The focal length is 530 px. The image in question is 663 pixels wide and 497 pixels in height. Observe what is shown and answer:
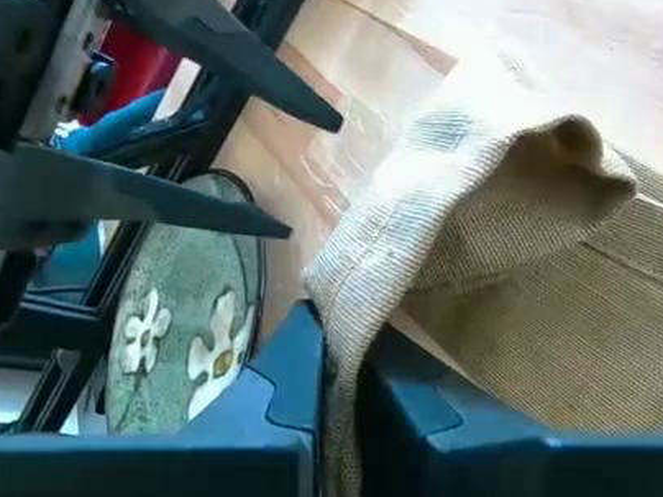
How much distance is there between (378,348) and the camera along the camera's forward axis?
83 millimetres

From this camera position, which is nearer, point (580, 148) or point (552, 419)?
point (580, 148)

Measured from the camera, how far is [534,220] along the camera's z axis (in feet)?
0.450

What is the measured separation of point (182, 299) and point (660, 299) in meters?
0.308

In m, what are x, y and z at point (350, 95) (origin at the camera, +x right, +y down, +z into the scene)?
(0.011, -0.091, 0.317)

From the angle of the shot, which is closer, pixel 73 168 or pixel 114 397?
pixel 73 168

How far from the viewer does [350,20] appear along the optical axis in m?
0.340

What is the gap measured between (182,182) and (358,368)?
16.26 inches

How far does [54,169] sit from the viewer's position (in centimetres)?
13.7

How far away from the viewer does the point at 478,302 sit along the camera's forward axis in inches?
7.94

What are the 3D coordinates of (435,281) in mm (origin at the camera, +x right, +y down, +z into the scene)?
(27, 8, 141)

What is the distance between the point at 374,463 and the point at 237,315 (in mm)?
260

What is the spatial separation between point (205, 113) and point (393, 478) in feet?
1.307

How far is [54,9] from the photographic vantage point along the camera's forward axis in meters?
0.137

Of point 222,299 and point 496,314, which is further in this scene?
point 222,299

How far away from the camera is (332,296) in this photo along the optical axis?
93 mm

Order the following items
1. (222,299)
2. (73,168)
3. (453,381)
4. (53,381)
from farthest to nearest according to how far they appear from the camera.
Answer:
(53,381), (222,299), (73,168), (453,381)

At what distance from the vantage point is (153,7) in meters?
0.138

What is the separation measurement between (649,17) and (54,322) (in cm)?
48.6

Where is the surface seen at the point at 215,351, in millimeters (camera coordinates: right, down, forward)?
(-75, 66, 337)

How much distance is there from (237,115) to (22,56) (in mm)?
295

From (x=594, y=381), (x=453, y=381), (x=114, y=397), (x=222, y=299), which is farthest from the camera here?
(x=114, y=397)

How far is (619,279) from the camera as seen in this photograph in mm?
172
